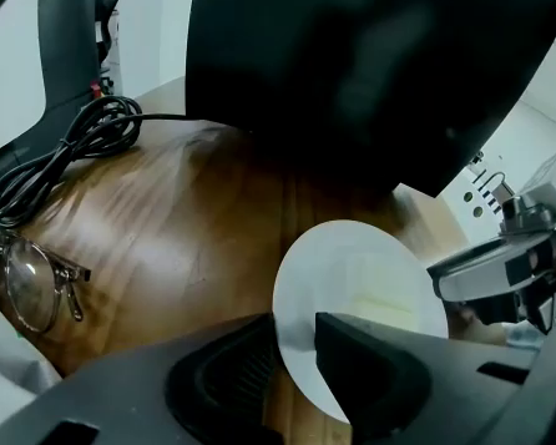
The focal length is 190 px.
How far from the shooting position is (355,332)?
0.225 feet

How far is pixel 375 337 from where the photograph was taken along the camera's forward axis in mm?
60

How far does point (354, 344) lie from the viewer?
0.209 ft

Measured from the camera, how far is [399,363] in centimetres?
4.3

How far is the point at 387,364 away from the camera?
1.83 inches
